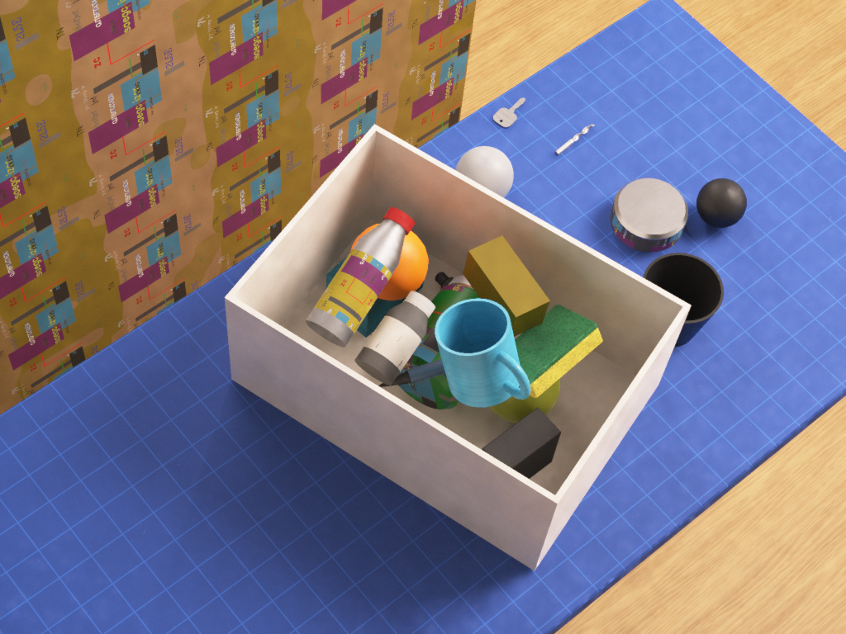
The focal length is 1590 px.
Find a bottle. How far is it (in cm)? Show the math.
Location: (360, 279)
Opposite edges: (323, 337), (404, 212)
Size in the image = √((404 − 323)² + (337 − 212)²) = 149 px
Physical size ≈ 14.9 cm
Depth = focal length × physical size / size in the image = 1590 × 14.9 / 149 = 159.0 cm
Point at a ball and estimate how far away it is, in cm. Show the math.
Location: (487, 169)
Opposite edges: (465, 153), (512, 180)
Size in the image = √((512 − 465)² + (180 − 153)²) = 54 px
Physical size ≈ 6.1 cm
Depth = focal length × physical size / size in the image = 1590 × 6.1 / 54 = 179.6 cm
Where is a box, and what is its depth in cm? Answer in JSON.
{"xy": [526, 444], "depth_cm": 159.4}
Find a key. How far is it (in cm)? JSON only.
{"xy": [507, 115], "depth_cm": 189.2}
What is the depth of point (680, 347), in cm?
175.0
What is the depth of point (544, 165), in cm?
186.3
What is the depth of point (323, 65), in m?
2.252
